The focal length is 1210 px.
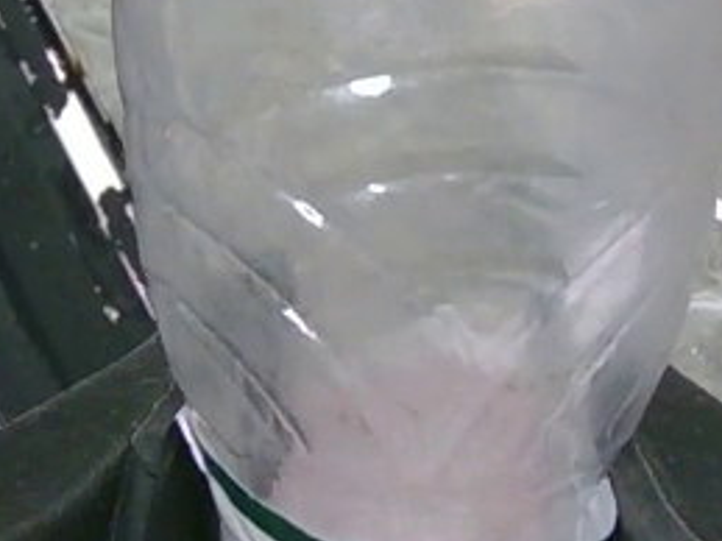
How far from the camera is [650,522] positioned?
0.07 m

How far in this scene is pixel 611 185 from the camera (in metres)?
0.09

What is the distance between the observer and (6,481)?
8.5 cm

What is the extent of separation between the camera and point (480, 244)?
0.09 metres

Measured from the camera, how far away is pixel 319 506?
0.09 m

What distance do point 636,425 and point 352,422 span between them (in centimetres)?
2.2

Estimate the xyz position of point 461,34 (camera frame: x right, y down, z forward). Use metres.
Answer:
(0.007, -0.017, 0.086)

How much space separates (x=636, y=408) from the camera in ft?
0.32

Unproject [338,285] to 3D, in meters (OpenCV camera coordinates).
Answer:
(-0.001, 0.001, 0.090)

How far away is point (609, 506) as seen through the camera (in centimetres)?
8.8

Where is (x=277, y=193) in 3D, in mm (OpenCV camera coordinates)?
(-6, -6, 90)

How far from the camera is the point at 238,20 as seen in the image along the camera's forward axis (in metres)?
0.09

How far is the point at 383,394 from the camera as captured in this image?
0.287ft

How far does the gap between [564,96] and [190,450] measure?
4.1 centimetres
